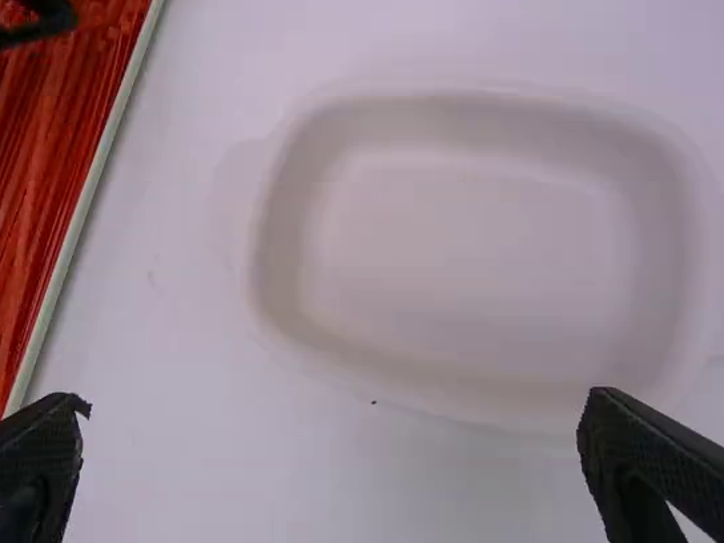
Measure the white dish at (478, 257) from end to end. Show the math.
Physical size ≈ 18.9 cm
Edges: (250, 231), (710, 285)
Apparent size = √((710 − 250)² + (285 − 231)²) = 463 px
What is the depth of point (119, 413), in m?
0.279
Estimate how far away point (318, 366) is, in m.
0.223
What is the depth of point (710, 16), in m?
0.266
